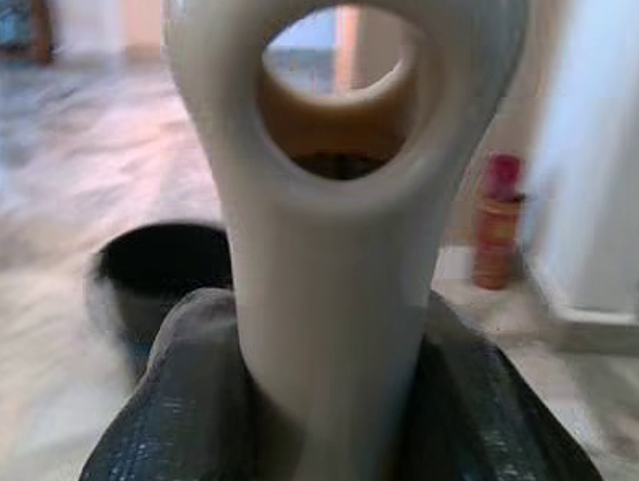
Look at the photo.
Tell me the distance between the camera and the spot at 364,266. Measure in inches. 2.5 inches
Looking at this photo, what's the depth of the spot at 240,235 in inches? 2.6 inches
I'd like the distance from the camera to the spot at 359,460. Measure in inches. 3.1 inches
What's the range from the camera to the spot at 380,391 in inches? 2.9 inches
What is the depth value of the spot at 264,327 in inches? 2.7 inches
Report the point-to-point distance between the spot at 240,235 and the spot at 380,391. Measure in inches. 0.9 inches
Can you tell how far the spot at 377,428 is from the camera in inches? 3.0 inches
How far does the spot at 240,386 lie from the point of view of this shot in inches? 2.8 inches
